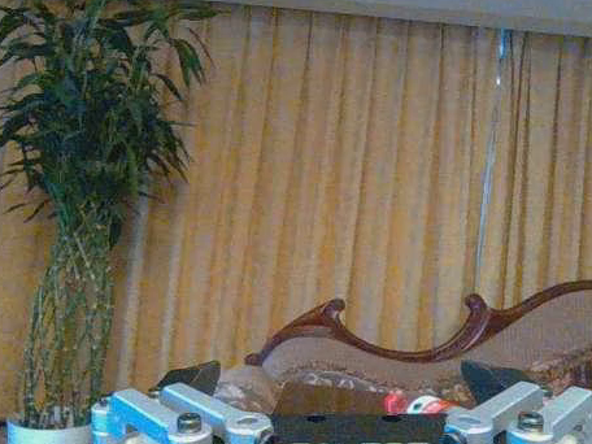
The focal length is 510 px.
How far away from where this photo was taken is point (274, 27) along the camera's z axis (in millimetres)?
2704

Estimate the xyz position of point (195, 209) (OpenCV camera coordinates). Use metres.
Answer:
(-0.510, -0.060, 2.632)

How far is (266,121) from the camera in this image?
265.5cm

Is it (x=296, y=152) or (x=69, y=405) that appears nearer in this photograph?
(x=69, y=405)

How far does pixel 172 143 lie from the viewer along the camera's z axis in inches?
85.58

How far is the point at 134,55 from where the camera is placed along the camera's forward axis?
6.818 feet

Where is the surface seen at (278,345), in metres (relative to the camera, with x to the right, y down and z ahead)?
(-0.069, 0.494, 2.011)

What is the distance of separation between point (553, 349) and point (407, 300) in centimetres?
81.4

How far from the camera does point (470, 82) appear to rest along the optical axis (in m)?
2.615

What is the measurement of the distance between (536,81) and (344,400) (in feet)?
7.795

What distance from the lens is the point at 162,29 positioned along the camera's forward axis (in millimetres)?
2220

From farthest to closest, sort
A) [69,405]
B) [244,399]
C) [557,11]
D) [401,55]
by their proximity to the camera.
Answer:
1. [401,55]
2. [557,11]
3. [69,405]
4. [244,399]

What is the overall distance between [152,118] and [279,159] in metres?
0.772

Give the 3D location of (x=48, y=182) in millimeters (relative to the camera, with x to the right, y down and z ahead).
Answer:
(-927, -147, 1959)

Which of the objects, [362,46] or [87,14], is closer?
[87,14]

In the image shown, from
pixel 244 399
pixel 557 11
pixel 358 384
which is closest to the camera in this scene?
pixel 244 399

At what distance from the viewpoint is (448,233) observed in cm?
252.3

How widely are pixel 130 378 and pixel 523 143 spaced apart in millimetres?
2327

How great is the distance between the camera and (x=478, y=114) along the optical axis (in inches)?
102.19

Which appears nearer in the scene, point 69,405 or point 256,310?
point 69,405

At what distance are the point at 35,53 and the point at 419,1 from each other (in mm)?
1663

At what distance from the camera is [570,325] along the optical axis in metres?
1.911

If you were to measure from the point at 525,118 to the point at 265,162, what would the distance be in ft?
4.432
